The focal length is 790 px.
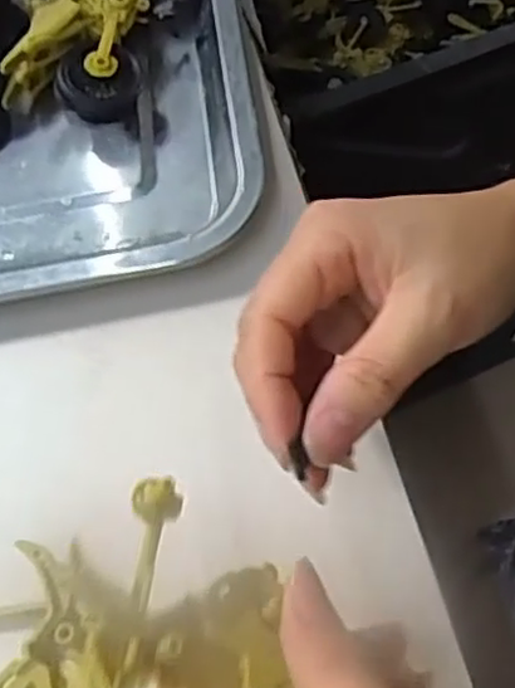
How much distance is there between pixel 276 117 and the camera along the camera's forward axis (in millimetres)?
377

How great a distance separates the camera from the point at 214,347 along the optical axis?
13.09 inches

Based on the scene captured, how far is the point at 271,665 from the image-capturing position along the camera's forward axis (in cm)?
22.0

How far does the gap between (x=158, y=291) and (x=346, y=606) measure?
0.149 meters

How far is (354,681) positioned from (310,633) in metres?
0.017

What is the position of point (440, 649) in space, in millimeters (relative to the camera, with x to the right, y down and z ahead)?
(62, 100, 272)

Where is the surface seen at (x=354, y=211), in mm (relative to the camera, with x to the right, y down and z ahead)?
(30, -41, 236)

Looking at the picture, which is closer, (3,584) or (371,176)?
(3,584)

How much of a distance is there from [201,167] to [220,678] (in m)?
0.227

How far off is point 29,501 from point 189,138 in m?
0.178

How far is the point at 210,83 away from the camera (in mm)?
385

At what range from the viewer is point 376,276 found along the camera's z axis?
23.2cm

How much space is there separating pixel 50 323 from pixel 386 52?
0.530m

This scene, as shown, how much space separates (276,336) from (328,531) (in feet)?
0.299

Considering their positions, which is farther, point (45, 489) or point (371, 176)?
point (371, 176)

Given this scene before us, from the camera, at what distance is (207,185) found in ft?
1.192

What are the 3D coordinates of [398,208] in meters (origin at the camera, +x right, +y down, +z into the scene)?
(0.044, -0.043, 0.239)

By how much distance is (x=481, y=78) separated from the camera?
1.743ft

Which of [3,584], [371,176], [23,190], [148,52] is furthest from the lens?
[371,176]

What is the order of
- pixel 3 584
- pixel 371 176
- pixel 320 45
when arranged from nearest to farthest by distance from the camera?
1. pixel 3 584
2. pixel 371 176
3. pixel 320 45

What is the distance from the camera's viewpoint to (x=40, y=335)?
1.142ft

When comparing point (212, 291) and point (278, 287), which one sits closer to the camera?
point (278, 287)

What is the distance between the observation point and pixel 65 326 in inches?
13.69
